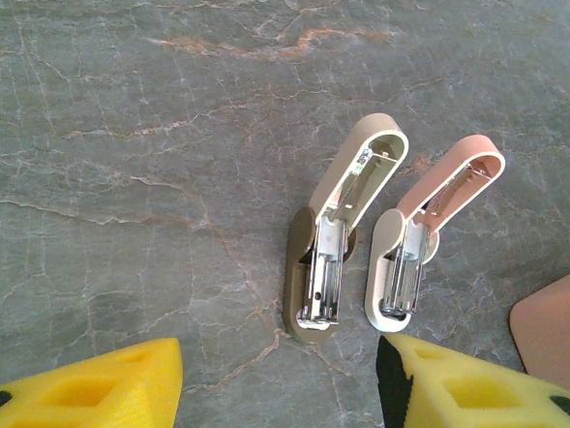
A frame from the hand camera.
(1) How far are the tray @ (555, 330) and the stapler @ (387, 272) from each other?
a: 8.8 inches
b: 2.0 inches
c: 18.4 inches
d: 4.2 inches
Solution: d
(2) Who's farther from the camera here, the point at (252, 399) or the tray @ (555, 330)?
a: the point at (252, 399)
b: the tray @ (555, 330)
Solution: b
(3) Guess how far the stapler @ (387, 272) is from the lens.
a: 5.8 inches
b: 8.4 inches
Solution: b
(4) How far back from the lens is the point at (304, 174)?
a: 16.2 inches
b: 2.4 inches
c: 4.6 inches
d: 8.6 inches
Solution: d
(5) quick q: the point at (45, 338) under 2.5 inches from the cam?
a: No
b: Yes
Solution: a
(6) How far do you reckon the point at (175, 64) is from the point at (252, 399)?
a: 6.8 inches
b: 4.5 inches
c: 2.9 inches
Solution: a
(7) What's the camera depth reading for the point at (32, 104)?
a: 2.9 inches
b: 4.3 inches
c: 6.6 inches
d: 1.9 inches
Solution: c
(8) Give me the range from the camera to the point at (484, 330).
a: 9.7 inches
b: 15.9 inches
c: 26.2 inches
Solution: a
